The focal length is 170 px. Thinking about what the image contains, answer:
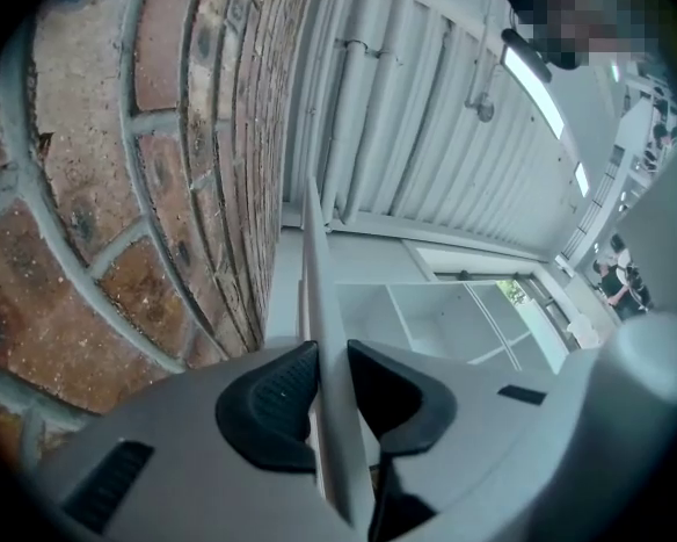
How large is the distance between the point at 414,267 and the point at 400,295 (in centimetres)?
76.5

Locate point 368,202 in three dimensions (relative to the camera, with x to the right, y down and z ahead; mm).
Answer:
(259, -592, 1433)

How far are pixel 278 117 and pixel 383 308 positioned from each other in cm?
76.4

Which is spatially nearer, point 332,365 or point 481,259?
point 332,365

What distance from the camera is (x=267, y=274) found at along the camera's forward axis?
664 mm

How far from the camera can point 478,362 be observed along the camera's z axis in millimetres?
413

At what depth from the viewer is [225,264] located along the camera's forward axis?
0.229m

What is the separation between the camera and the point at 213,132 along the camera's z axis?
0.422 feet

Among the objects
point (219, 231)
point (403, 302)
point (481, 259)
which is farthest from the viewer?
point (481, 259)

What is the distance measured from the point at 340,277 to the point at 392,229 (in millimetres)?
706

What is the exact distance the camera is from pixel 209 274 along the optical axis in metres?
0.178

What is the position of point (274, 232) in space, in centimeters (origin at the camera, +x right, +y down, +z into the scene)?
(-31.4, -18.6, 80.5)

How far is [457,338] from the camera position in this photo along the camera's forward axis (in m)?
0.677

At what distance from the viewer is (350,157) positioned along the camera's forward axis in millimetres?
1080

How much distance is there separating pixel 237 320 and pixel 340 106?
0.917 m

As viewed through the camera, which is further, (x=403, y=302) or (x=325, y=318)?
(x=403, y=302)

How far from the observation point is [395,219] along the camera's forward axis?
59.91 inches

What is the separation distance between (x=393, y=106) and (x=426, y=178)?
659 millimetres

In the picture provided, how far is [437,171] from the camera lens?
1.279 m

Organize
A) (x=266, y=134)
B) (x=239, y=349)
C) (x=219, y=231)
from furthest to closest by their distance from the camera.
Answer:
(x=266, y=134)
(x=239, y=349)
(x=219, y=231)

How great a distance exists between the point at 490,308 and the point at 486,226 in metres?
1.767

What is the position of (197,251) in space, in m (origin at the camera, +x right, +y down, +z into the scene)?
(-0.144, -0.019, 0.148)

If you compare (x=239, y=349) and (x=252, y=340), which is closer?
(x=239, y=349)
